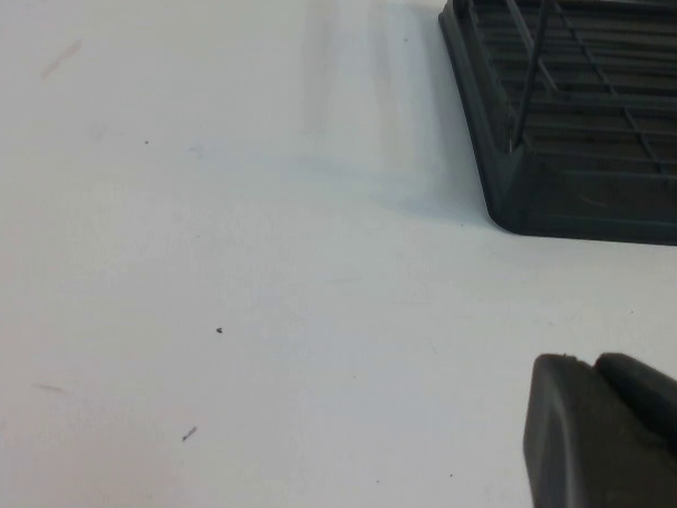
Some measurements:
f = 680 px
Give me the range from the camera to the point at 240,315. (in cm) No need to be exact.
32 cm
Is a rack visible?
yes
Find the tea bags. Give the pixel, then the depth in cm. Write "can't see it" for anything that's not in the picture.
can't see it
